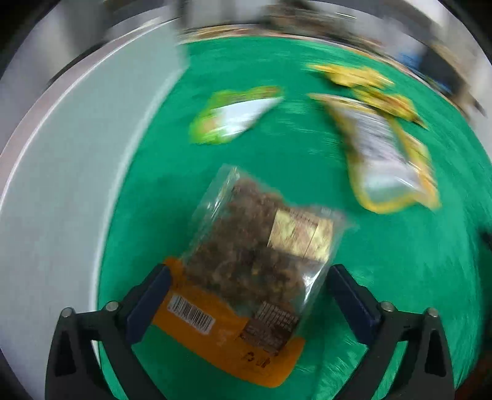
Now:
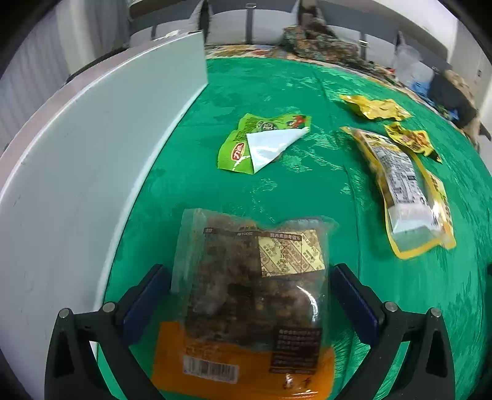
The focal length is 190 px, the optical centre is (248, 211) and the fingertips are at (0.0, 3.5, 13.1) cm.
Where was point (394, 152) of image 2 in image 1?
[369, 115]
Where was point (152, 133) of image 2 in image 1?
[131, 118]
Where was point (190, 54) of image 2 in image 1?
[161, 44]
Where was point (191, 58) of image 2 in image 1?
[162, 48]
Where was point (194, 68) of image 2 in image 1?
[165, 56]
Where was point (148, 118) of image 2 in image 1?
[125, 105]
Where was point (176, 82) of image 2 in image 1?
[149, 69]
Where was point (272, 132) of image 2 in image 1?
[246, 104]
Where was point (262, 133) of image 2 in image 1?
[236, 105]
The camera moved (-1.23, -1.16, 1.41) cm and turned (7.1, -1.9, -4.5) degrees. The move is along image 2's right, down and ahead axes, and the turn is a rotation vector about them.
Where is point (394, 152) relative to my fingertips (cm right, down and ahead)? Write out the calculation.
Match in image 1: (369, 115)
Lens distortion: too large to triangulate
Depth by eye ≈ 13.8 cm
Right of the camera ≈ 14.2 cm
Down from the camera ≈ -5.7 cm
Offset = (right, down, depth) − fingertips = (14.2, -5.7, 13.8) − (0.0, 3.5, 13.1) = (14.2, -9.2, 0.7) cm
Between the fingers? no
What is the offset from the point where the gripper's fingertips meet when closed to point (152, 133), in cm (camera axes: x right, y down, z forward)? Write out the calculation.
Match in image 1: (131, 118)
Lens distortion: too large to triangulate
Depth by eye ≈ 15.0 cm
Right of the camera ≈ -9.1 cm
Down from the camera ≈ -7.3 cm
Offset = (right, down, depth) − fingertips = (-9.1, -7.3, 15.0) − (0.0, 3.5, 13.1) = (-9.1, -10.8, 1.9) cm
Between the fingers? no
